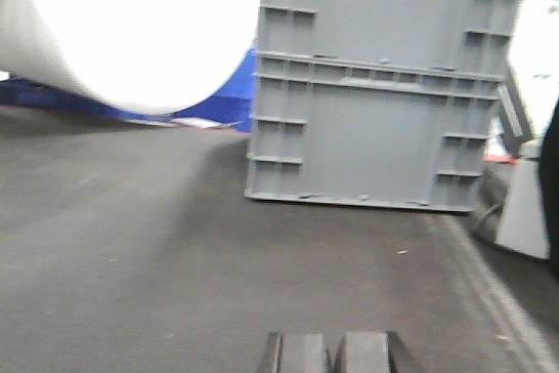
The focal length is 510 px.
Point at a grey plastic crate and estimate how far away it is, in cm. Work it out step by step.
Position in the image: (346, 133)
Endpoints: (252, 125), (483, 147)
Apparent size = sqrt((483 - 252)^2 + (147 - 125)^2) = 232 px
Actual size ≈ 38.3 cm
Distance = focal length * actual size / apparent size = 510 * 38.3 / 232 = 84.2 cm
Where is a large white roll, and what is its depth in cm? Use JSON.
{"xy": [148, 56], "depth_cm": 121.4}
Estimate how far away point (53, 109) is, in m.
1.422
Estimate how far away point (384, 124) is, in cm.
83.3
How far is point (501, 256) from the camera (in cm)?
72.6
